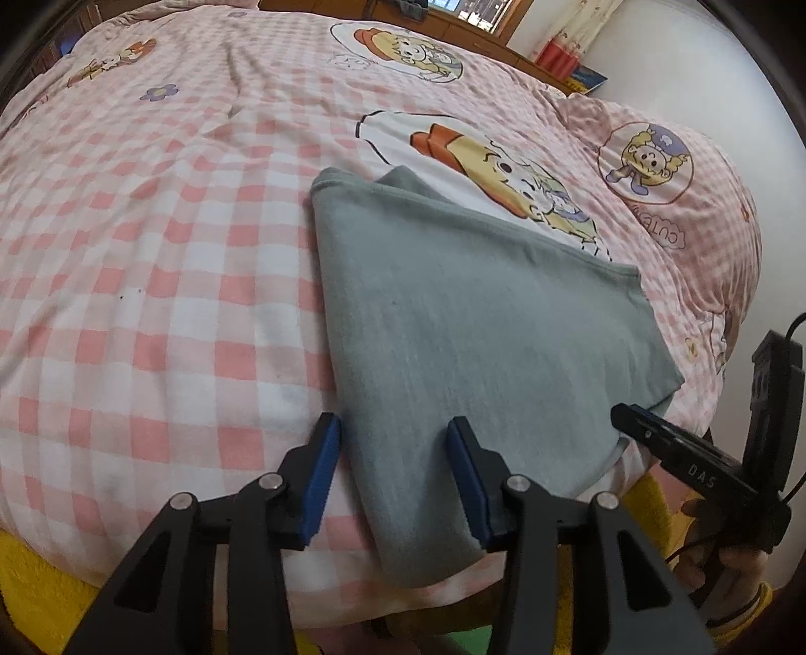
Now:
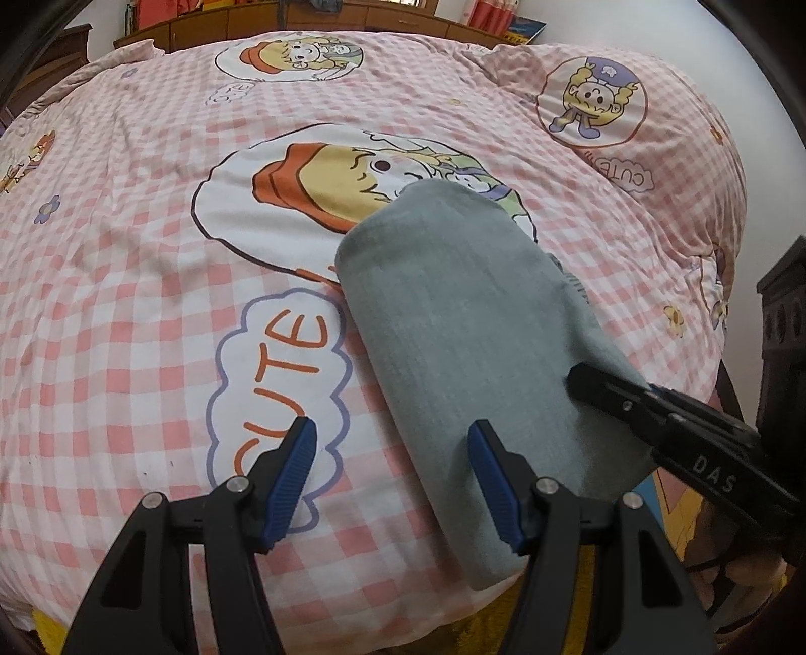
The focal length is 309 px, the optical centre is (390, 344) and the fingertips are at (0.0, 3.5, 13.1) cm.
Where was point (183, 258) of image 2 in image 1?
[374, 169]
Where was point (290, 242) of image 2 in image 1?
[463, 195]
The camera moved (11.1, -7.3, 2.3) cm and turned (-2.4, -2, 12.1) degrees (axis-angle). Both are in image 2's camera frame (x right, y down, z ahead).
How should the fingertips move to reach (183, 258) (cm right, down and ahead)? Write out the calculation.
Same point in image 1: (374, 169)
Lens distortion: too large to triangulate
Depth by eye ≈ 17.4 cm
Right of the camera ≈ -14.4 cm
Down from the camera ≈ -6.0 cm
Offset = (right, down, depth) − fingertips = (-14.4, -6.0, 17.4) − (0.0, 3.5, 13.1) = (-14.4, -9.5, 4.3) cm
Between the fingers? no
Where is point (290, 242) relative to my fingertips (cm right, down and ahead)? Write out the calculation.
Same point in image 1: (463, 195)
Lens distortion: too large to triangulate
Depth by eye ≈ 20.0 cm
Right of the camera ≈ -7.0 cm
Down from the camera ≈ -7.1 cm
Offset = (right, down, depth) − fingertips = (-7.0, -7.1, 20.0) − (0.0, 3.5, 13.1) = (-7.0, -10.6, 6.9) cm
Between the fingers? no
